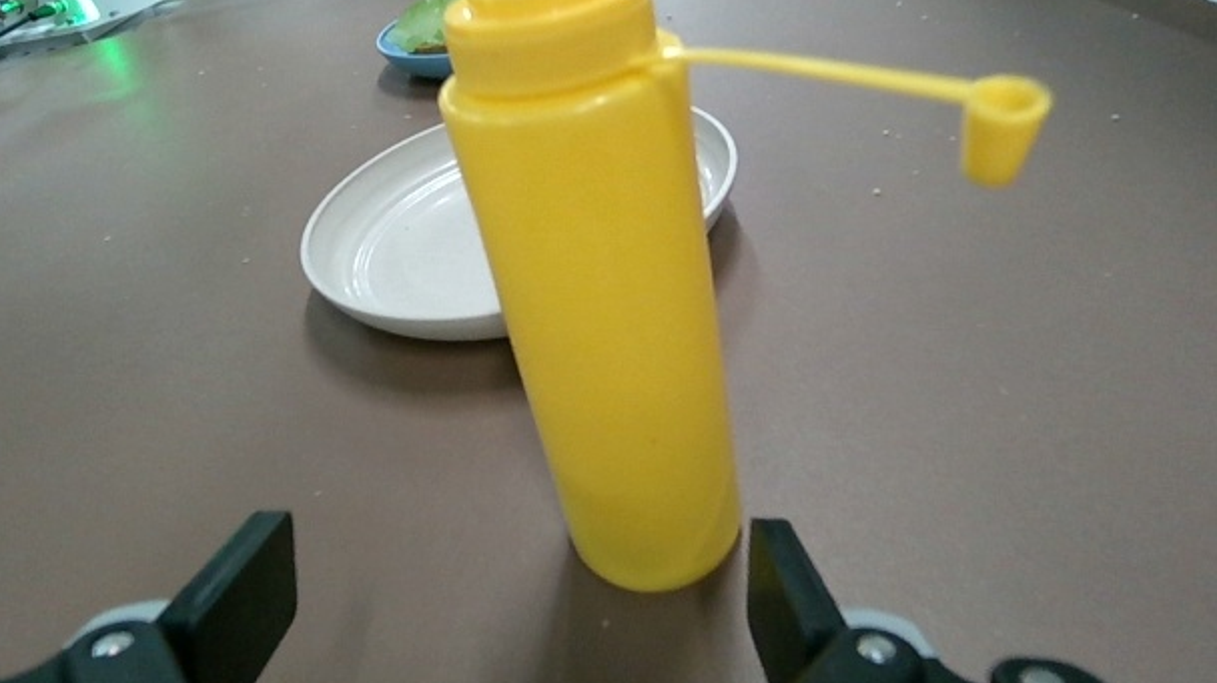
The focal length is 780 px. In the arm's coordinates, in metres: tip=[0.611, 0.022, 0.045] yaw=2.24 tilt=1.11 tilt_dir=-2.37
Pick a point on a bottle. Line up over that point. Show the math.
Bottle: pixel (596, 289)
Where the gripper would land: (575, 648)
Gap right in the image ~ 0.026 m
Gap up in the image ~ 0.013 m
Image right, in the arm's axes = (cos(yaw), sin(yaw)) = (cos(2.24), sin(2.24)) = (-0.620, 0.784)
Image up, in the arm's axes = (-sin(yaw), cos(yaw)) = (-0.784, -0.620)
Move = gap right * image right + gap up * image up = 0.026 * (-0.620, 0.784) + 0.013 * (-0.784, -0.620) = (-0.026, 0.012) m
Goal = tip + move = (0.611, 0.022) + (-0.026, 0.012) = (0.585, 0.034) m
Length of the move = sqrt((-0.026)**2 + 0.012**2) = 0.029 m
Lined up to begin with (within 0.02 m)? 0.029 >= 0.02, so no
